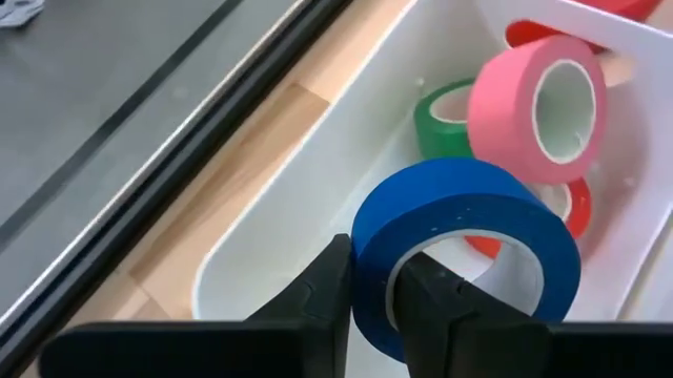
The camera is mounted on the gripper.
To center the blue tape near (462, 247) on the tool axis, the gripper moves 6.6 centimeters right and 4.9 centimeters down.
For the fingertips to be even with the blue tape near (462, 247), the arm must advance 9.1 centimeters.
